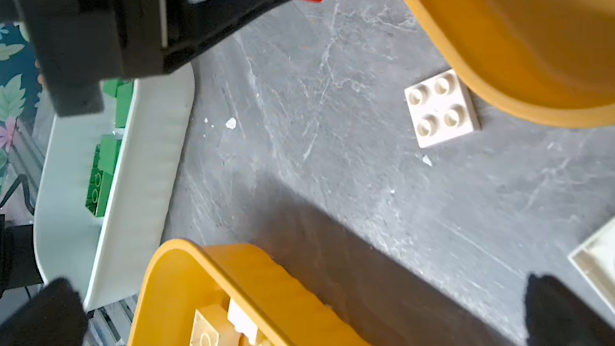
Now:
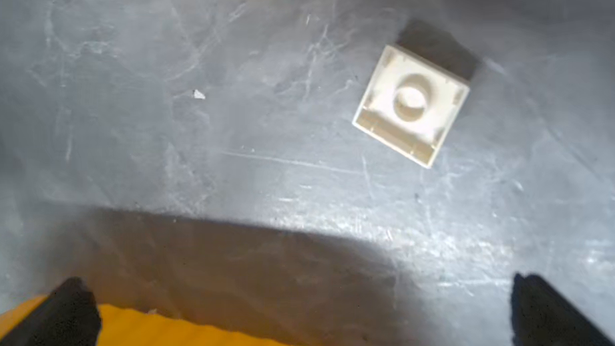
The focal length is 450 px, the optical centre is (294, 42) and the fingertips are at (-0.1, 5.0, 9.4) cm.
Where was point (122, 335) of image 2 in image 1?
[304, 311]
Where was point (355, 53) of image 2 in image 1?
[589, 195]
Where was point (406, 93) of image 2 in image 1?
out of view
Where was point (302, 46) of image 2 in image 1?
[537, 165]
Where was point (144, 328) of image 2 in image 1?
[321, 316]
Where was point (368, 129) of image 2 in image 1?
[582, 270]
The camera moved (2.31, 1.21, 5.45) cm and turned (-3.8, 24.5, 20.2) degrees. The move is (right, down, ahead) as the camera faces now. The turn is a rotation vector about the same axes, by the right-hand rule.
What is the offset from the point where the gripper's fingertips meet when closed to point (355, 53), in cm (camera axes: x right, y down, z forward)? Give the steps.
In image 1: (589, 195)
Lens distortion: small, but non-square pixels can throw off triangulation
Depth ≈ 18.0 cm
Right of the camera = (x - centre x) * depth / focal length = (355 - 294) * 18.0 / 450 = 2.4 cm
Down from the camera = (y - centre y) * depth / focal length = (53 - 42) * 18.0 / 450 = 0.4 cm
From the fingertips = (right, down, depth) - fingertips = (2.4, 0.4, 18.0) - (-0.1, 5.0, 9.4) = (2.5, -4.6, 8.6) cm
Between the fingers? no
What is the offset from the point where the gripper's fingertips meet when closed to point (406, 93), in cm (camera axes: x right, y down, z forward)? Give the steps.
In image 1: out of view, so can't triangulate
Depth ≈ 16.5 cm
Right of the camera ≈ 4.1 cm
Down from the camera ≈ 1.7 cm
From the fingertips = (right, down, depth) - fingertips = (4.1, 1.7, 16.5) - (-0.1, 5.0, 9.4) = (4.2, -3.3, 7.1) cm
Between the fingers? no
